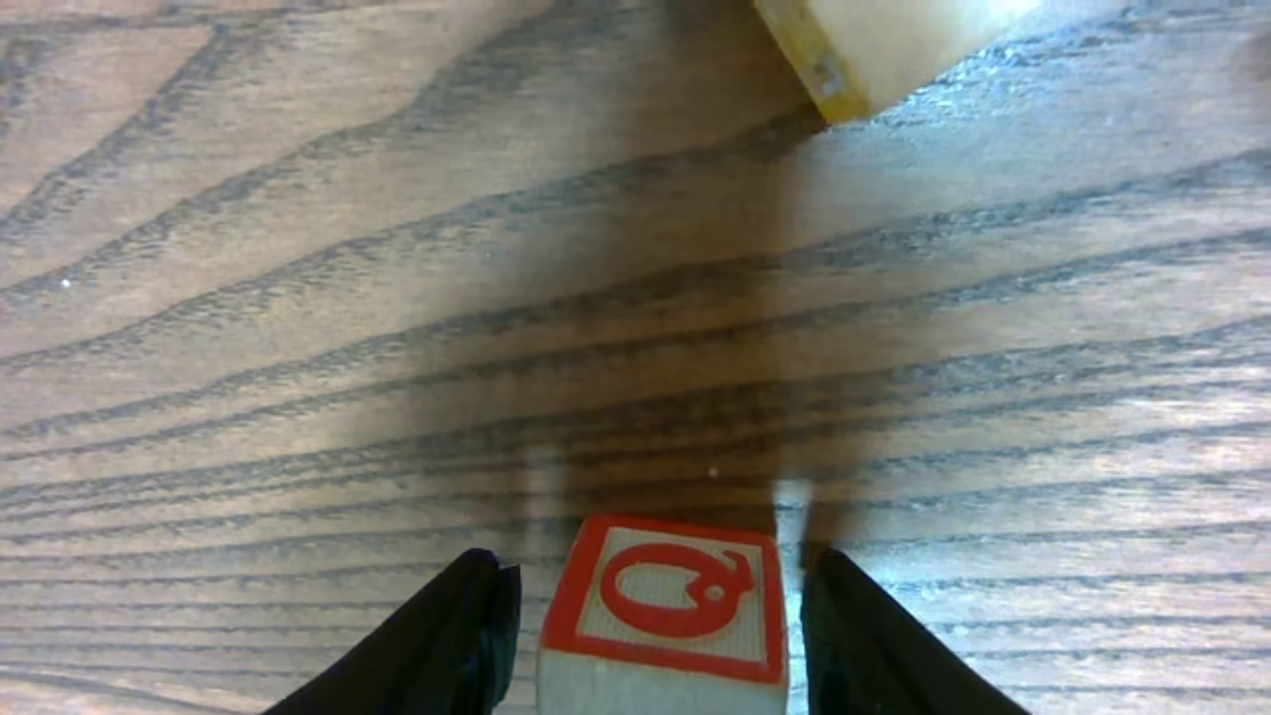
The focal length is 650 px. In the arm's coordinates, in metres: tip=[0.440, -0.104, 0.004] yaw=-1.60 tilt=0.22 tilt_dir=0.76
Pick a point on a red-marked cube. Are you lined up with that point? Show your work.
Red-marked cube: at (662, 600)
Where the gripper would land: (631, 587)
Offset right in the picture ≈ 0.006 m
Offset up in the picture ≈ 0.007 m, ignoring height (the point only appears below the landing spot because of the viewpoint)
Picture right, in the arm's axes = (cos(yaw), sin(yaw)) = (cos(-1.60), sin(-1.60)) = (-0.029, -1.000)
Picture up, in the arm's axes = (-sin(yaw), cos(yaw)) = (1.000, -0.029)
Move = offset right * picture right + offset up * picture up = 0.006 * (-0.029, -1.000) + 0.007 * (1.000, -0.029) = (0.007, -0.006) m
Target = tip + move = (0.440, -0.104) + (0.007, -0.006) = (0.447, -0.110) m
Distance to move = sqrt(0.007^2 + (-0.006)^2) = 0.009 m
Lined up (within 0.02 m)? 0.009 < 0.02, so yes
